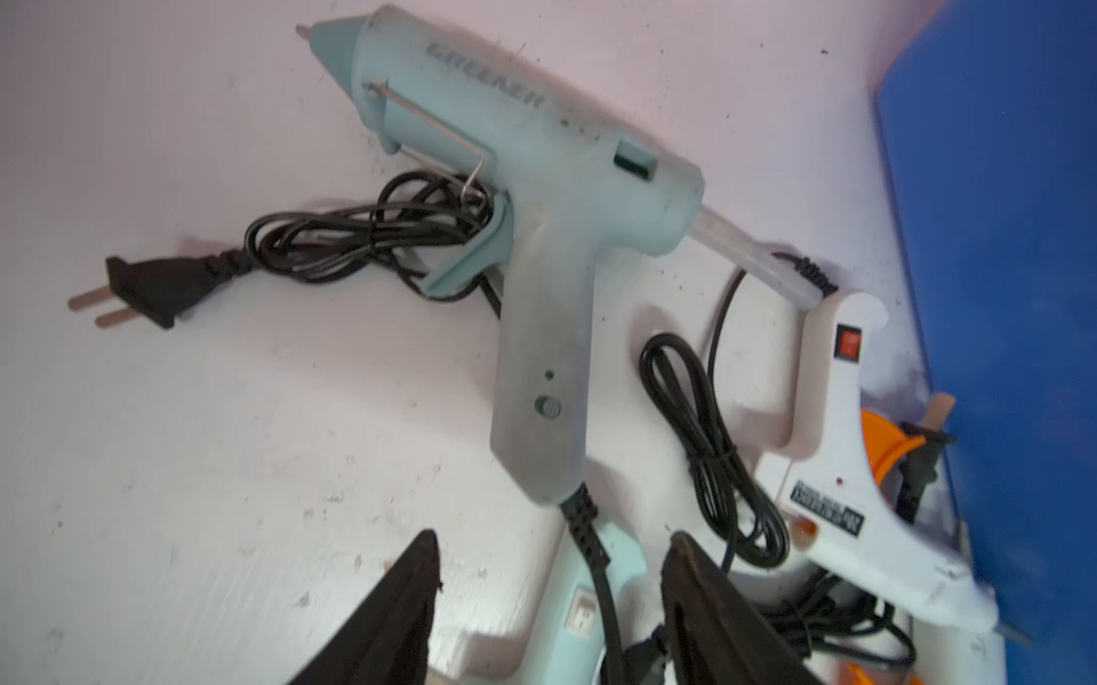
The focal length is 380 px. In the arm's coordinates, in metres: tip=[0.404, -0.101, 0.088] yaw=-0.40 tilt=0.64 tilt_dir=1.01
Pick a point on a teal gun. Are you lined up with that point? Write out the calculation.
Teal gun: pixel (552, 177)
Going straight down, the gripper lands at: (538, 509)
Offset right in the picture ≈ 0.004 m
Offset up in the picture ≈ 0.110 m
Picture right, in the arm's axes = (cos(yaw), sin(yaw)) = (cos(-0.40), sin(-0.40)) = (0.921, -0.389)
Picture up, in the arm's axes = (-sin(yaw), cos(yaw)) = (0.389, 0.921)
Move = offset right * picture right + offset up * picture up = 0.004 * (0.921, -0.389) + 0.110 * (0.389, 0.921) = (0.046, 0.100) m
Goal = tip + move = (0.404, -0.101) + (0.046, 0.100) = (0.450, -0.001) m
Length of the move = sqrt(0.046^2 + 0.100^2) = 0.110 m
Lined up (within 0.02 m)? 0.110 >= 0.02, so no
